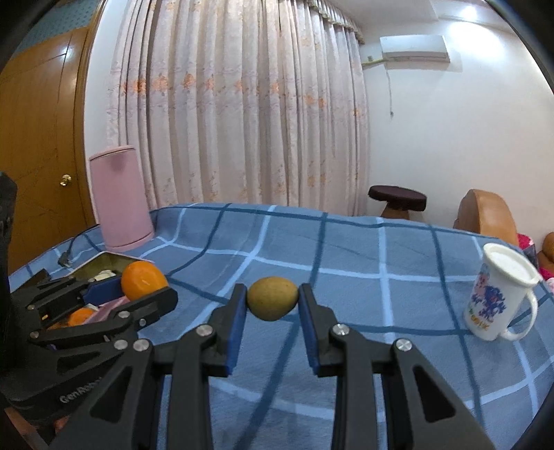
### how far away is the surface at (384, 152) from the camera in this shot
I need it in cm. A rough figure will do. Leave out the unit.
208

### how far away is the surface at (222, 243) from the camera in this shot
I need it in cm. A rough figure will do. Leave out the unit.
39

### how far away is the surface at (148, 173) from the camera in this shot
I need it in cm. A rough figure will do. Leave out the unit.
92

### how far away is the surface at (213, 298) from the camera in this shot
I need it in cm. A rough figure will do. Leave out the unit.
26

